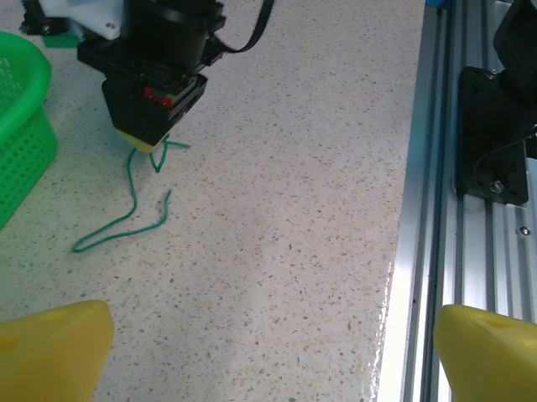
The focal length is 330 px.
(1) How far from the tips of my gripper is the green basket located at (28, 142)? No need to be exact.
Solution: About 29 centimetres
